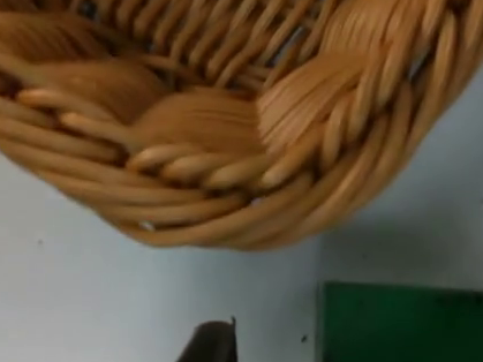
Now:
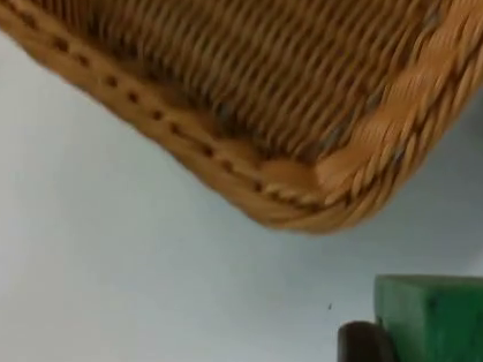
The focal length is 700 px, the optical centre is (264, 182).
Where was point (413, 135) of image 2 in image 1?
[449, 20]
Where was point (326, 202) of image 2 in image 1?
[269, 178]
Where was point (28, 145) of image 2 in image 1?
out of view
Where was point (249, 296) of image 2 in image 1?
[163, 333]
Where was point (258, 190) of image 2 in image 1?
[121, 164]
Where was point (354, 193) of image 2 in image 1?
[328, 154]
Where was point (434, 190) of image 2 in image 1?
[469, 128]
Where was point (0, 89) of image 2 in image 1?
out of view
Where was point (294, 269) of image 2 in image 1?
[237, 280]
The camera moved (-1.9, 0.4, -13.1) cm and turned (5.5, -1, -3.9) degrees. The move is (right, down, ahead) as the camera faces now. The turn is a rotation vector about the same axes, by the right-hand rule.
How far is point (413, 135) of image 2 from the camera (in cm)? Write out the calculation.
Match in image 1: (449, 20)
Lens distortion: small
Corrected for the turn = (449, 20) rotated by (-5.5, 1, 3.9) degrees = (467, 102)
Shift in x = 467 − 413 = 54 px
Pixels from centre = 467 − 264 = 203 px
Depth = (focal length × move right − pixels from centre × move ahead) ÷ shift = (700 × (-1.9) − 203 × (-13.1)) ÷ 54 = (-1330 − (-2659.3)) ÷ 54 = 1329.3 ÷ 54 = 24.6 cm
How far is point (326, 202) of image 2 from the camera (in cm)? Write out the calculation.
Match in image 1: (269, 178)
Lens distortion: small
Corrected for the turn = (269, 178) rotated by (-5.5, 1, 3.9) degrees = (279, 246)
Shift in x = 279 − 326 = -47 px
Pixels from centre = 279 − 264 = 15 px
Depth = (focal length × move right − pixels from centre × move ahead) ÷ shift = (700 × (-1.9) − 15 × (-13.1)) ÷ (-47) = (-1330 − (-196.5)) ÷ (-47) = -1133.5 ÷ (-47) = 24.1 cm
